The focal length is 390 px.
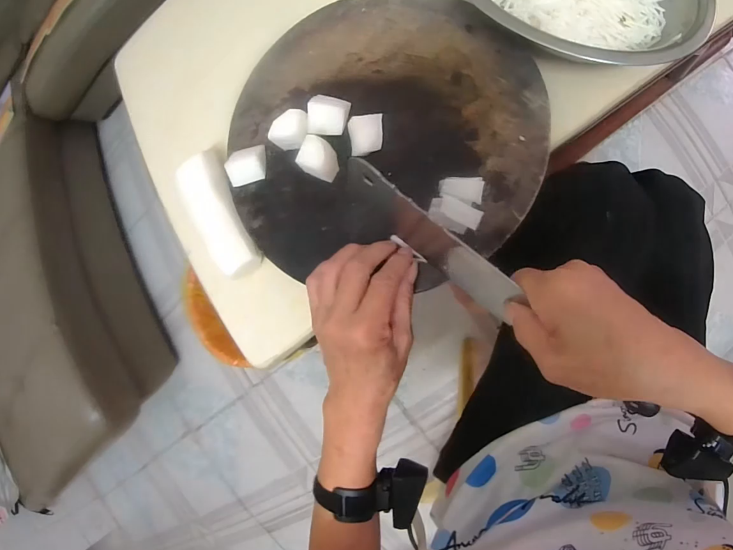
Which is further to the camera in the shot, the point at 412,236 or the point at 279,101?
the point at 279,101

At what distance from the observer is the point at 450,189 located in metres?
0.309

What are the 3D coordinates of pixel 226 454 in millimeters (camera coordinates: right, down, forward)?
(-423, 509, 1005)

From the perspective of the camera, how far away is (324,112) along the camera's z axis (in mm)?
326

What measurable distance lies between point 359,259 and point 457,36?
8.91 inches

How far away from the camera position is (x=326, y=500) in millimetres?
306

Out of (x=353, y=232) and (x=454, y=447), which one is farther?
(x=454, y=447)

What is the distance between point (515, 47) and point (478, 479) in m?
0.397

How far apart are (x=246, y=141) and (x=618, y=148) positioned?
75.8 centimetres

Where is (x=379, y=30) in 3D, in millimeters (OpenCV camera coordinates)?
(4, -237, 330)

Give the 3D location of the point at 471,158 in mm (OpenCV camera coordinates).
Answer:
(86, -97, 309)

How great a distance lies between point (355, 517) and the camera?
0.990 ft

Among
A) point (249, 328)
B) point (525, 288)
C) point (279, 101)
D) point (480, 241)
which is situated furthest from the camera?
point (249, 328)

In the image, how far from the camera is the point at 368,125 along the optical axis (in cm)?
32.3

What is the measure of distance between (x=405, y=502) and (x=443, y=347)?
519 mm

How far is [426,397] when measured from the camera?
0.821 m

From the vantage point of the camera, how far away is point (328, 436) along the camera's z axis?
0.314m

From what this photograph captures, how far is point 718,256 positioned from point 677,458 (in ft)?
2.609

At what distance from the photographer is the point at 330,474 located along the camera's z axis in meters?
0.308

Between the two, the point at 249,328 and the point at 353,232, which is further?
the point at 249,328

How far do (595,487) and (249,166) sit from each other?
0.417 m

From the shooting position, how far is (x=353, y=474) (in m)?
0.303

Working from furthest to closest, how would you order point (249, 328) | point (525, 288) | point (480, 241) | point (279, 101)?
point (249, 328) → point (279, 101) → point (480, 241) → point (525, 288)
